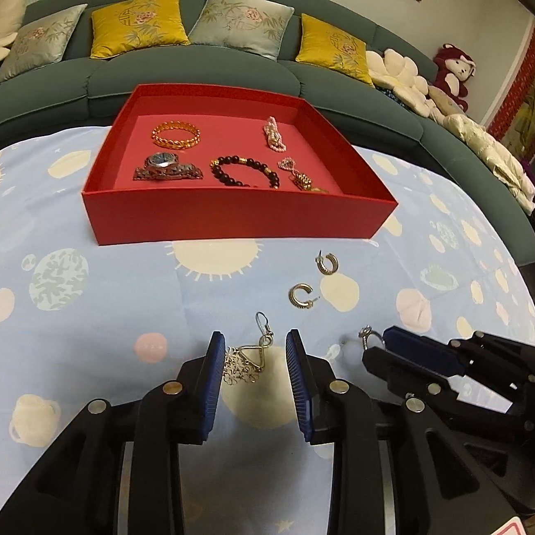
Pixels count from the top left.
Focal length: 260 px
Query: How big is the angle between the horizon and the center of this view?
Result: 52°
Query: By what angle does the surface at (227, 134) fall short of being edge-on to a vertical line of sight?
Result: 89°
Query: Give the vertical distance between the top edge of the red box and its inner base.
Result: 47mm
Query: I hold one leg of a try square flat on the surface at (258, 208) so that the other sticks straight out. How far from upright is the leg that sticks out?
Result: 87°
